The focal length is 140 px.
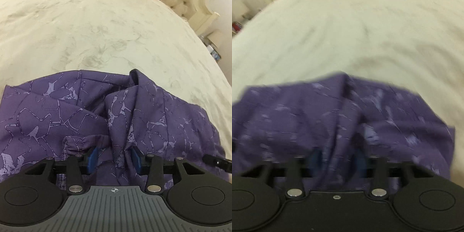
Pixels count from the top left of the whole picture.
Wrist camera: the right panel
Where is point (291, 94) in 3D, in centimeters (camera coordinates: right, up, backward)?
(-8.3, 3.2, -19.8)

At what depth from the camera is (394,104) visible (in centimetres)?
17.2

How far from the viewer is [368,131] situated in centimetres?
15.6

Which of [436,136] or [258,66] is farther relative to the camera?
[258,66]

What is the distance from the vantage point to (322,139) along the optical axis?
0.480 feet

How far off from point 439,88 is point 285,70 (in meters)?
0.297

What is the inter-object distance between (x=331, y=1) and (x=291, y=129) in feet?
2.204

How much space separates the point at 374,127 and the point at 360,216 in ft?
0.394

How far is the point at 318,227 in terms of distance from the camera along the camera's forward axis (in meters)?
0.037

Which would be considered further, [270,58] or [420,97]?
[270,58]

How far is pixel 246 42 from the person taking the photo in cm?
48.1

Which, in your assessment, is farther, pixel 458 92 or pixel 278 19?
pixel 278 19

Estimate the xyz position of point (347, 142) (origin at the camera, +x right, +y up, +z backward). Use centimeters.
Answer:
(-0.1, -2.7, -14.5)

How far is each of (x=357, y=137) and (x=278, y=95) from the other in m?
0.143

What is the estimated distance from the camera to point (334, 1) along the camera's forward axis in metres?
0.504

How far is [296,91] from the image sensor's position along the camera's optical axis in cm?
19.7

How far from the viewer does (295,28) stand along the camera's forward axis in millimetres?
399

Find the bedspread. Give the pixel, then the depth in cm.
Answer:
(355, 40), 27.9 cm
